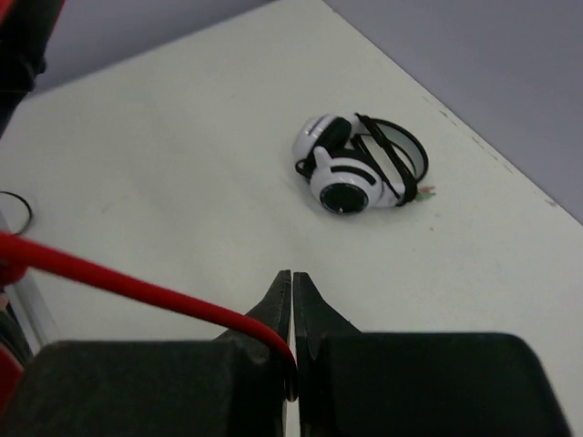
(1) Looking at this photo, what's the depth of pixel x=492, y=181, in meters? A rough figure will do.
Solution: 0.58 m from the camera.
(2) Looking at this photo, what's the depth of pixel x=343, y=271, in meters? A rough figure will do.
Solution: 0.49 m from the camera.
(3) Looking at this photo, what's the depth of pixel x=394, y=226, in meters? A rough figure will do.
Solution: 0.53 m from the camera.
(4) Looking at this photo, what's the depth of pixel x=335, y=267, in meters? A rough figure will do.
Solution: 0.50 m from the camera.
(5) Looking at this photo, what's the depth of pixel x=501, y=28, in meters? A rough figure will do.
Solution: 0.50 m from the camera.
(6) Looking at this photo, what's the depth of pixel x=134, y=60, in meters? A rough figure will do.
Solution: 0.65 m from the camera.
